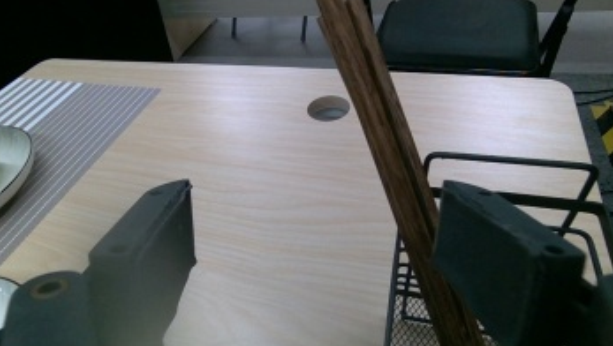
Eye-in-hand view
Input: Please report the distance between the lens and pixel (414, 228).
A: 41.4cm
B: 25.5cm
C: 15.8cm
Output: C
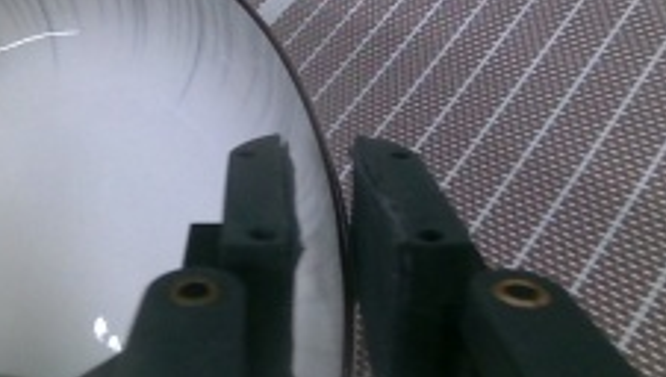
Input: Please report the distance between the lens and pixel (502, 92).
A: 5.7cm
B: 8.3cm
C: 17.7cm
D: 12.1cm
Output: C
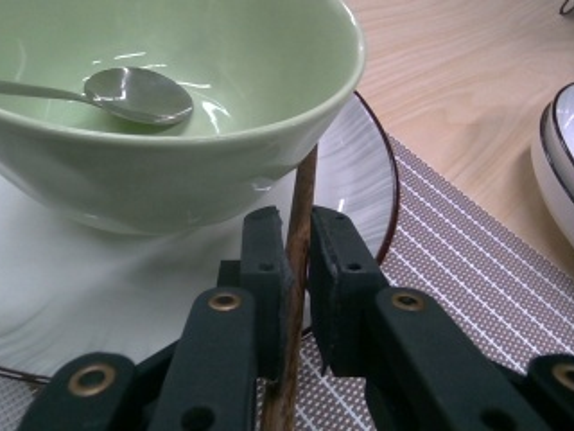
Input: Please report the distance between the lens and pixel (418, 96).
A: 25.7cm
B: 42.8cm
Output: A
